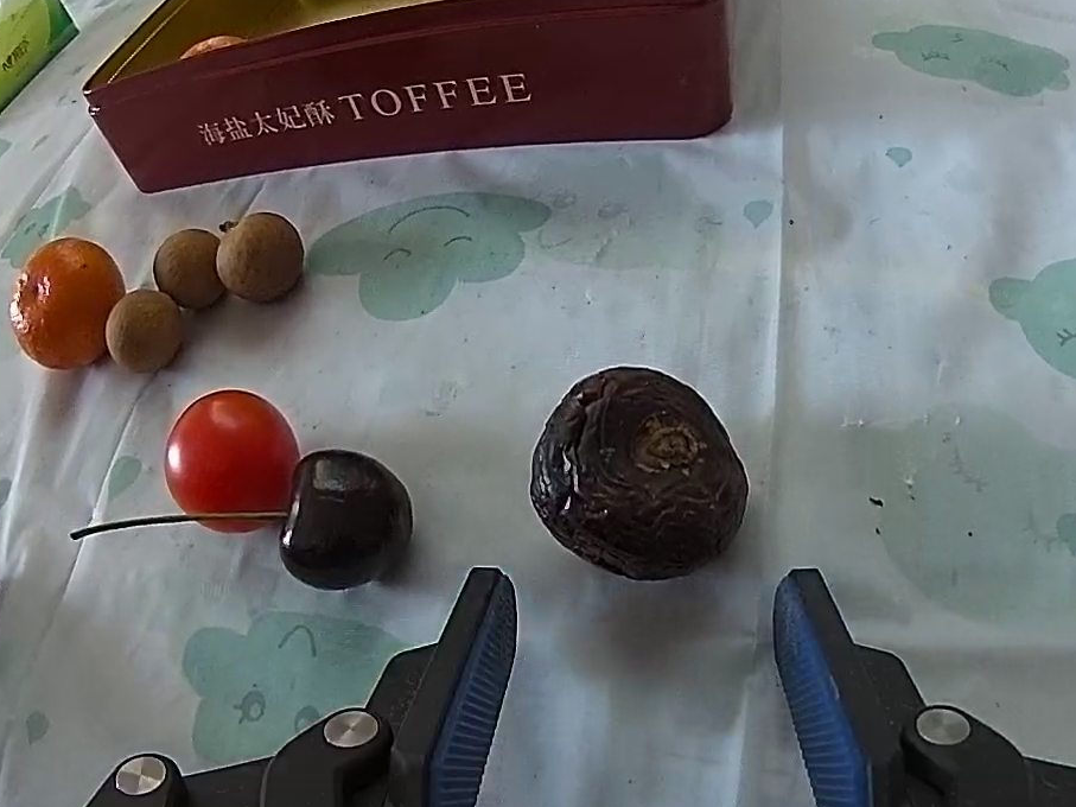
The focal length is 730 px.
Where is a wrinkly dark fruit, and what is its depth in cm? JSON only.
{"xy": [636, 483], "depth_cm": 11.7}
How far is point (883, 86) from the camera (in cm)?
20.9
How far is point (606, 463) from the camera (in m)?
0.12
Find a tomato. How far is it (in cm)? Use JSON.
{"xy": [228, 445], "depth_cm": 13.1}
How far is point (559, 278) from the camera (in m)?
0.18
